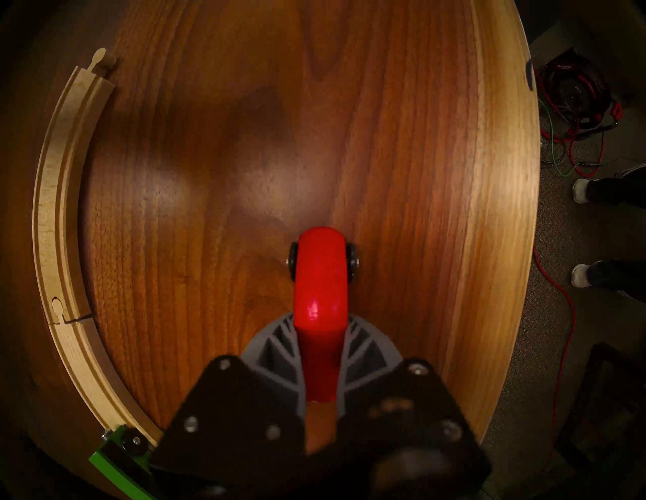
**Question:** What's the camera's distance to the spot at pixel (x=543, y=270)?
**Answer:** 34.5 inches

**Question:** depth of the spot at pixel (x=513, y=432)
**Answer:** 39.3 inches

**Question:** At what distance from the camera does the spot at pixel (x=272, y=44) appear?
**Answer:** 4.5 inches

**Question:** What distance separates the red car at pixel (x=320, y=279) from the camera?
**Answer:** 4.0 inches

